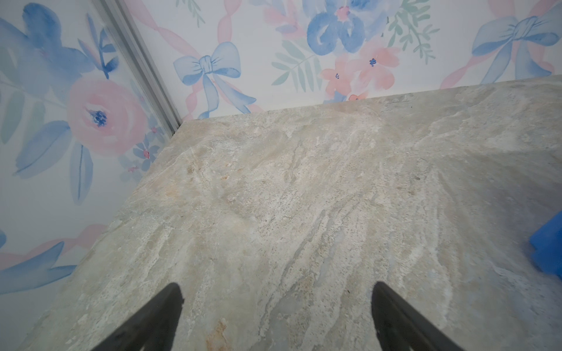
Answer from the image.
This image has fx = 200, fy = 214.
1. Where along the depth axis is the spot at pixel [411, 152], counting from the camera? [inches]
I'd say 10.8 inches.
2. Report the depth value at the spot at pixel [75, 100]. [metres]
Approximately 0.293 metres.
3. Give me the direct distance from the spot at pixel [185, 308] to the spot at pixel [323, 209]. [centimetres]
Best guess: 16.9 centimetres.
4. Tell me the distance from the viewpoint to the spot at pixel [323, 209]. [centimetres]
The spot at pixel [323, 209] sits about 23.4 centimetres away.
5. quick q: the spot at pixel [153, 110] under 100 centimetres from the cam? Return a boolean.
True
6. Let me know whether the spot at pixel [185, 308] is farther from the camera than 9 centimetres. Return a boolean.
True
